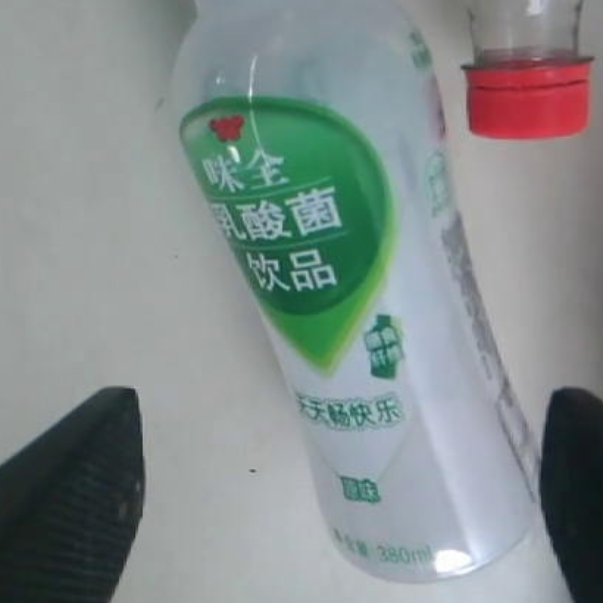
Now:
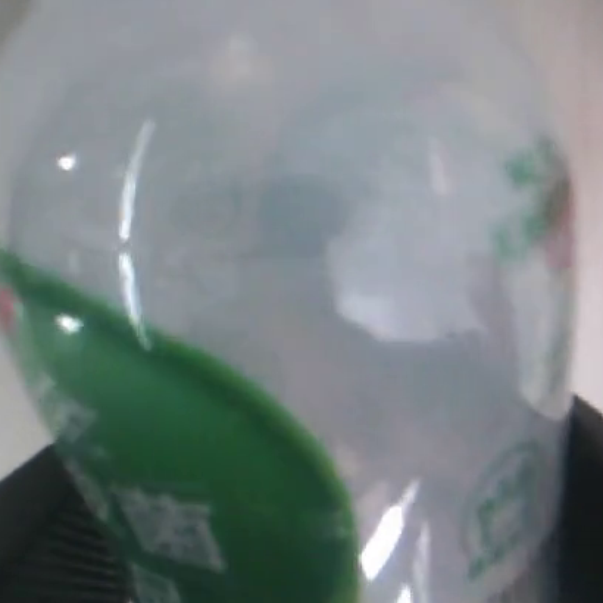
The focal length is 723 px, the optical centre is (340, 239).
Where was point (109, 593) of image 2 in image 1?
on the gripper
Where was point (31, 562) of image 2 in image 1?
on the gripper
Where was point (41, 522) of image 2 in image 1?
on the gripper
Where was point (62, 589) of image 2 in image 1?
on the gripper
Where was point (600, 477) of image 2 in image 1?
on the gripper
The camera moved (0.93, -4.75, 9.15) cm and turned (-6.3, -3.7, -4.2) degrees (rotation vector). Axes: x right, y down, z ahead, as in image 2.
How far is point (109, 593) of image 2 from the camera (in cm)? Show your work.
Same point in image 1: it moves with the camera, so can't triangulate
Estimated depth ≈ 9.7 cm
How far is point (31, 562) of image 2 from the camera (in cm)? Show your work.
Same point in image 1: it moves with the camera, so can't triangulate
Estimated depth ≈ 7.1 cm
